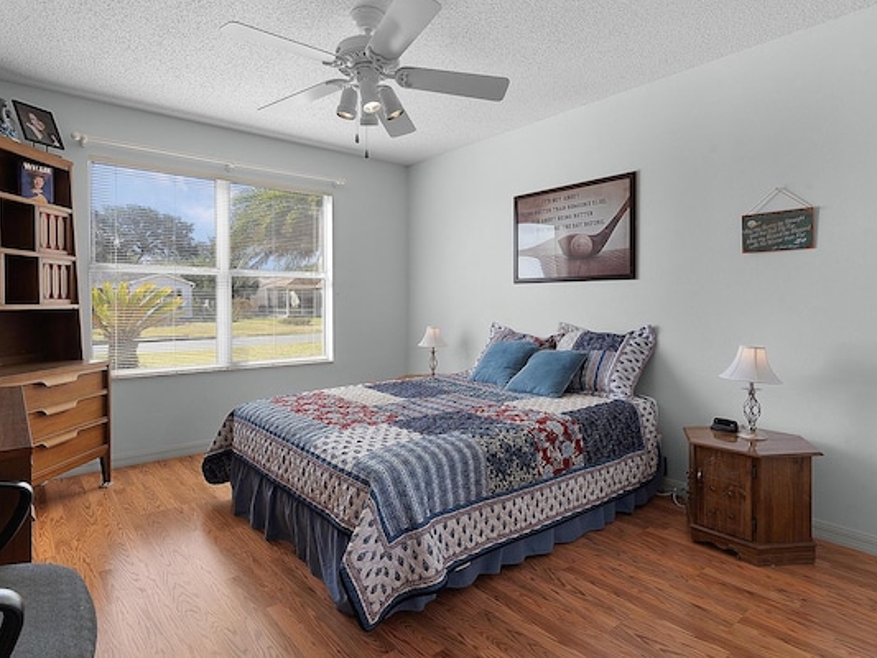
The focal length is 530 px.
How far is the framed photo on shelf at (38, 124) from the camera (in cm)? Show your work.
Edge pixels: (11, 101), (64, 149)
Real size ≈ 44.0 cm
Size in the image = √((64 − 11)² + (149 − 101)²) = 72 px
Depth = focal length × real size ÷ size in the image = 530 × 44.0 ÷ 72 = 323.9 cm
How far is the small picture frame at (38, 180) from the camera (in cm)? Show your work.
Edge pixels: (37, 163), (37, 200)
Real size ≈ 22.9 cm
Size in the image = 200 − 163 = 37 px
Depth = focal length × real size ÷ size in the image = 530 × 22.9 ÷ 37 = 328.0 cm
